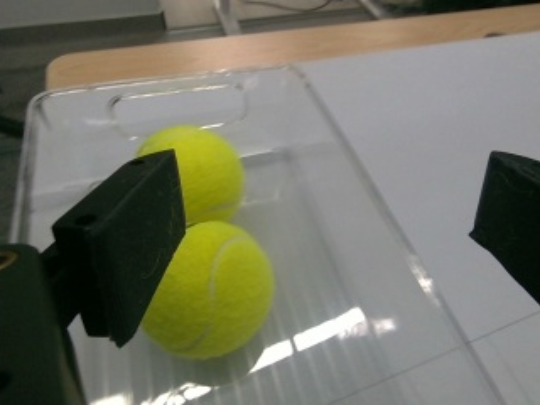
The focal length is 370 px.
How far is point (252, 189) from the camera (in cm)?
26.7
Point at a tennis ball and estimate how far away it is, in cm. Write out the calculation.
Position in the image: (208, 307)
Edge pixels: (184, 357), (246, 233)
Apparent span = sqrt((246 - 184)**2 + (357 - 233)**2) = 139 px
True span ~ 6.3 cm
Depth = focal length * true span / apparent span = 370 * 6.3 / 139 = 16.8 cm
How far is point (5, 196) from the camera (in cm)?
102.3
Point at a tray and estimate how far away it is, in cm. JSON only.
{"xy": [358, 341], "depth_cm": 21.0}
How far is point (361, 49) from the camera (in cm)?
44.9
